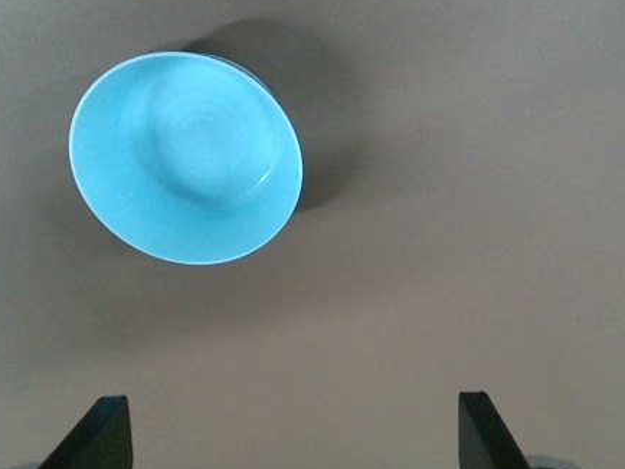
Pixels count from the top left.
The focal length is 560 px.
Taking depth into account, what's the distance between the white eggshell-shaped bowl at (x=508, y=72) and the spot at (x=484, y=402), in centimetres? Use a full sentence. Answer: I'd need a view that shows the white eggshell-shaped bowl, and this one doesn't.
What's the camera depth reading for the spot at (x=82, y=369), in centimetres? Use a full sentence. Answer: The spot at (x=82, y=369) lies at roughly 42.6 cm from the camera.
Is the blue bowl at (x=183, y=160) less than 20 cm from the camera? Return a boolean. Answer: false
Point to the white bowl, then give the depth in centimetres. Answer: I don't see a white bowl.
